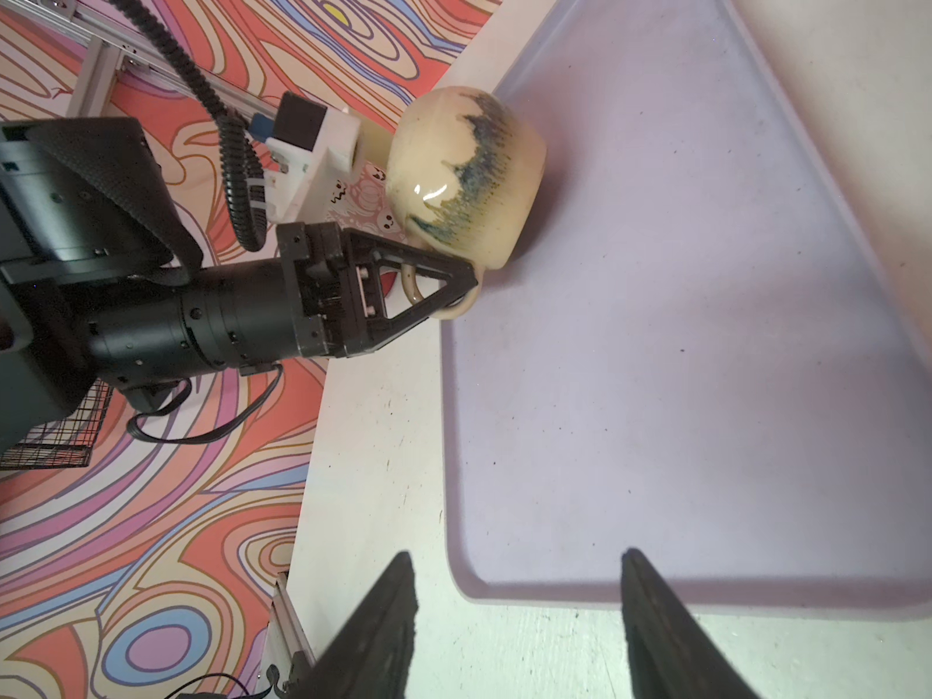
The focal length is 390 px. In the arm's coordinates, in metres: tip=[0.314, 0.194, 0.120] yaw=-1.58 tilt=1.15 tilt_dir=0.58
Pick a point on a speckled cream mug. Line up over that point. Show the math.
Speckled cream mug: pixel (464, 173)
Spot straight below the gripper: (705, 550)
Error right in the image ≈ -0.063 m
Error up in the image ≈ 0.179 m
Image right, in the arm's axes = (cos(yaw), sin(yaw)) = (cos(-1.58), sin(-1.58)) = (-0.009, -1.000)
Image up, in the arm's axes = (-sin(yaw), cos(yaw)) = (1.000, -0.009)
Move = error right × image right + error up × image up = -0.063 × (-0.009, -1.000) + 0.179 × (1.000, -0.009) = (0.180, 0.061) m
Goal = tip + move = (0.314, 0.194) + (0.180, 0.061) = (0.494, 0.255) m
Length of the move = √(0.180² + 0.061²) = 0.190 m
Lined up before moving (within 0.02 m)? 0.190 ≥ 0.02, so no
